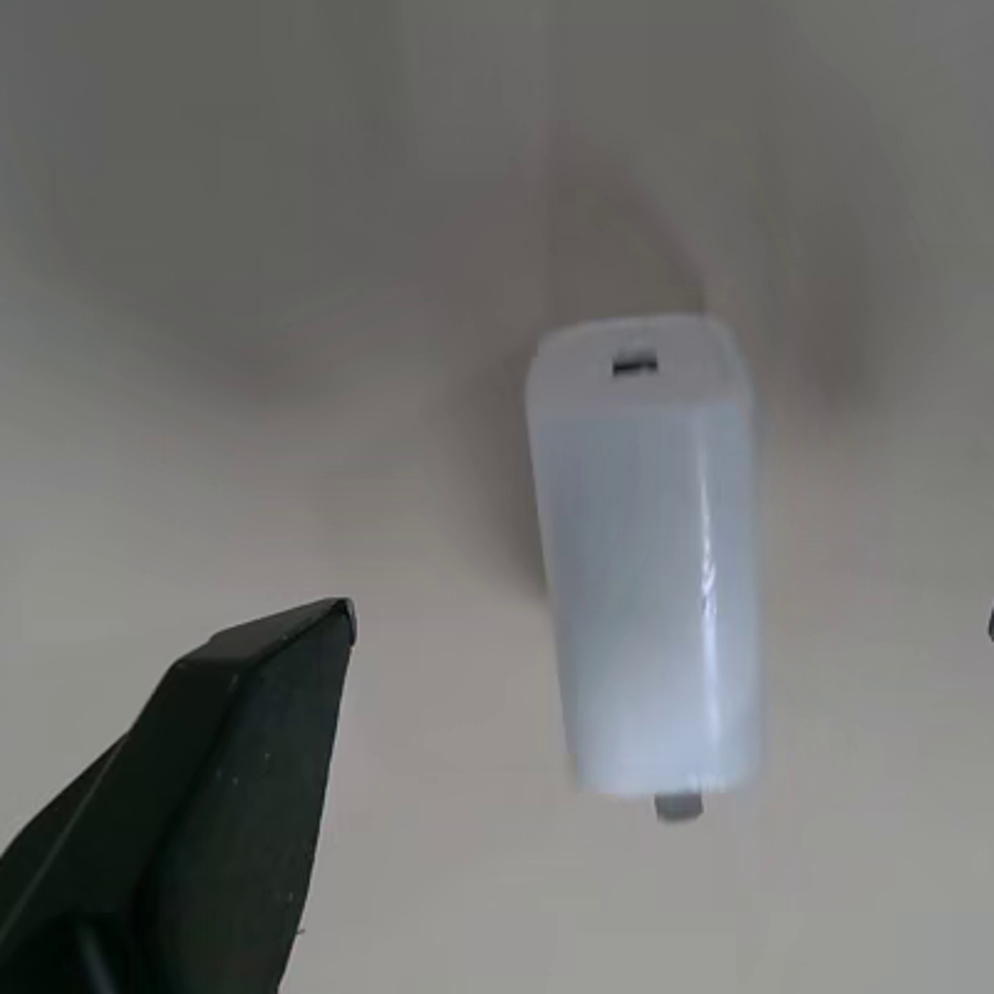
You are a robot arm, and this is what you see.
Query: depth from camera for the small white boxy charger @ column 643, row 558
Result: The camera is separated from the small white boxy charger @ column 643, row 558 by 10.1 cm.
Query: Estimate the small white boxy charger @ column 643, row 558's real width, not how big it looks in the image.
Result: The width of the small white boxy charger @ column 643, row 558 is 2.3 cm.
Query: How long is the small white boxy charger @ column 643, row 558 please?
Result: Based on the photo, the length of the small white boxy charger @ column 643, row 558 is estimated at 5.5 cm.
